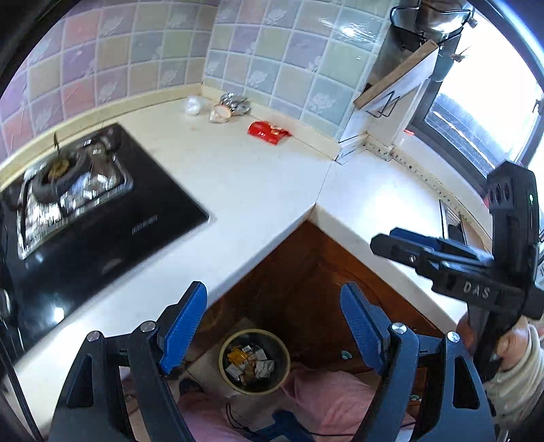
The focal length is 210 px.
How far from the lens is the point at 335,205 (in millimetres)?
344

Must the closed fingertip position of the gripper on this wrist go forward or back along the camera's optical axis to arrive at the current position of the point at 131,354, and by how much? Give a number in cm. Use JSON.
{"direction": "back", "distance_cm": 7.8}

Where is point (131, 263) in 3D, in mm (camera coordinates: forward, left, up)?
(186, 149, -37)

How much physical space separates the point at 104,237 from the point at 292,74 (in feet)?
1.647

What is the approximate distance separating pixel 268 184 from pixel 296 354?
700 mm

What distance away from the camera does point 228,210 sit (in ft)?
0.906

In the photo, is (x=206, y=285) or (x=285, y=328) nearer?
(x=206, y=285)

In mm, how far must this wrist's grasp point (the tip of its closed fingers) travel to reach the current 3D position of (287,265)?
345

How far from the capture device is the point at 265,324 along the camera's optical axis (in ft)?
2.505

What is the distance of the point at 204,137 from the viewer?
0.390 metres

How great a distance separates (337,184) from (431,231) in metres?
0.283

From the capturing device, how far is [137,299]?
169 millimetres

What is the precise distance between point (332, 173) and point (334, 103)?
16.6cm

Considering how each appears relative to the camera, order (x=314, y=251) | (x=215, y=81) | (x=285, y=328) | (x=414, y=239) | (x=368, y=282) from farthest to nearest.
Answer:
(x=285, y=328), (x=215, y=81), (x=314, y=251), (x=368, y=282), (x=414, y=239)

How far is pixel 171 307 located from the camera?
0.086 metres

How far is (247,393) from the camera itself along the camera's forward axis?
0.490 m

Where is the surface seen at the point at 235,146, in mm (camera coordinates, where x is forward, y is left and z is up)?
(389, 71, 162)

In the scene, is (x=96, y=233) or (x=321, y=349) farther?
(x=321, y=349)

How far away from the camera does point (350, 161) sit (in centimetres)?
49.1

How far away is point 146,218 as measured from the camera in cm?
22.7

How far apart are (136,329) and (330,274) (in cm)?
38.0

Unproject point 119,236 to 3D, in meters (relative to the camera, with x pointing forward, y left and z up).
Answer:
(0.199, 0.177, -0.009)

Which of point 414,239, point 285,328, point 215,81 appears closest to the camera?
point 414,239

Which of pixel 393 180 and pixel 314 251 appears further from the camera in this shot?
pixel 393 180

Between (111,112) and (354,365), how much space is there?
1.010m

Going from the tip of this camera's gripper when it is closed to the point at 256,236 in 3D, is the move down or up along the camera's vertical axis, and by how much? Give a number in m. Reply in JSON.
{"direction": "up", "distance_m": 0.026}

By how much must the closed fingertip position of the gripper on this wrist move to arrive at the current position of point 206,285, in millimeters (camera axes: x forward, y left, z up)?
(72, 65, -23)
